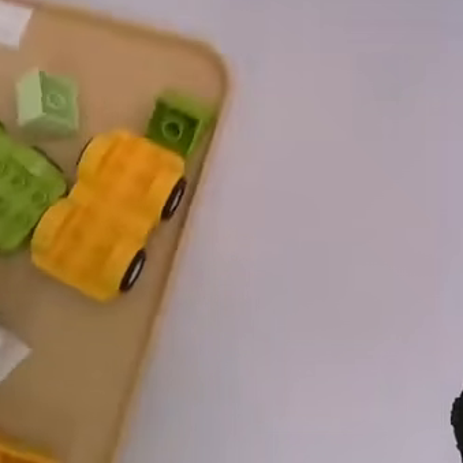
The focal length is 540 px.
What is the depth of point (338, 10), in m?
0.376
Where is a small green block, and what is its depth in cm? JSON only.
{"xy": [48, 114], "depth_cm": 32.1}
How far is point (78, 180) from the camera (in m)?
0.315
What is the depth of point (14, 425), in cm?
29.5
